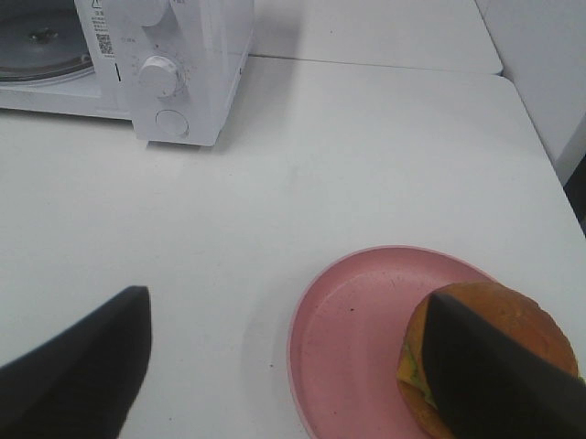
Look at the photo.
Specify the displacement of the fingertips to the round control at (159,77), resolved along the gripper's left-right, up-down and forward-back axes. [centimetres] Format: JSON Count right and up and forward as positive.
Answer:
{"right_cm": -12.4, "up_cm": 2.6, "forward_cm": 36.9}
Using the camera on the wrist, should the hand be nudged up or down to point right at the pink plate at (349,324)? Format: JSON
Answer:
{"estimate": "down"}
If the hand keeps moving straight where it points, how far until the fingertips are level with the pink plate at (349,324) in centimetres? Format: JSON
Answer:
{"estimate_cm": 22.2}
Does the pink plate at (349,324) lie left or right of the jaws? Format: JSON
Answer:
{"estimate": "right"}
